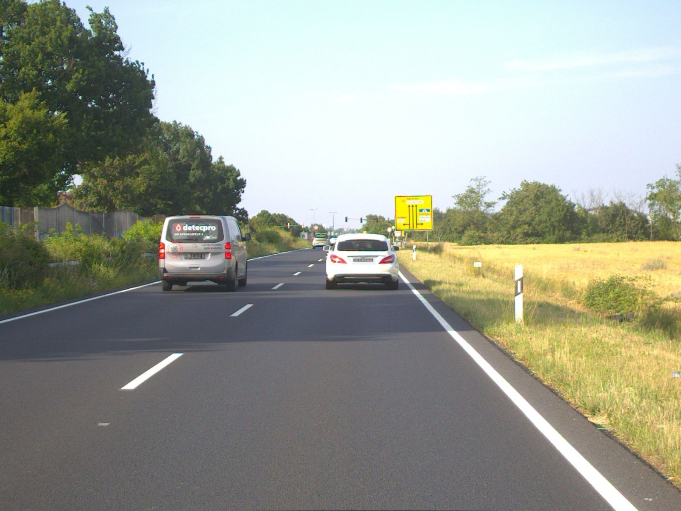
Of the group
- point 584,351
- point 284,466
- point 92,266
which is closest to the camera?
point 284,466

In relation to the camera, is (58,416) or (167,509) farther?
(58,416)

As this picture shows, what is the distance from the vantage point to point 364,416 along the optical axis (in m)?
12.1

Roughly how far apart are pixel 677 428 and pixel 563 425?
96cm

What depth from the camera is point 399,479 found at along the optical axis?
9.10 m

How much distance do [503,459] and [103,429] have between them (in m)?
3.26

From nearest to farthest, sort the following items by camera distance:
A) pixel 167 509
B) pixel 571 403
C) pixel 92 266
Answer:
1. pixel 167 509
2. pixel 571 403
3. pixel 92 266

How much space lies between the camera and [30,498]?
27.7ft

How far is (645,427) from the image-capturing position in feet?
36.2

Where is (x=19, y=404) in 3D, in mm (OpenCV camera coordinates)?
(-2833, 1304, 12932)

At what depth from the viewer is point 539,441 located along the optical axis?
1087 centimetres

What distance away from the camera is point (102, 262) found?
3888cm

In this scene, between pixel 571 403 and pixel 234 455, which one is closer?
pixel 234 455

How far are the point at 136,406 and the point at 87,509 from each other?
15.2 feet

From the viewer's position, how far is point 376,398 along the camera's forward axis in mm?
13507

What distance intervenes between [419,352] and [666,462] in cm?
891

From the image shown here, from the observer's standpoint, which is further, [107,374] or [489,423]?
[107,374]

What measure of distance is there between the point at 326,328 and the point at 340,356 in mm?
5391

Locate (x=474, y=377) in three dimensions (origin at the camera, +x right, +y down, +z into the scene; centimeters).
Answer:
(141, 128, 1540)

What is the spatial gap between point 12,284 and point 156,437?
19.1 metres

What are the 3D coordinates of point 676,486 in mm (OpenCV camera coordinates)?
(2101, 1432, 9080)

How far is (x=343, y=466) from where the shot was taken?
31.6 ft

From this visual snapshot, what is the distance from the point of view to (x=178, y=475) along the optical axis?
30.6 feet
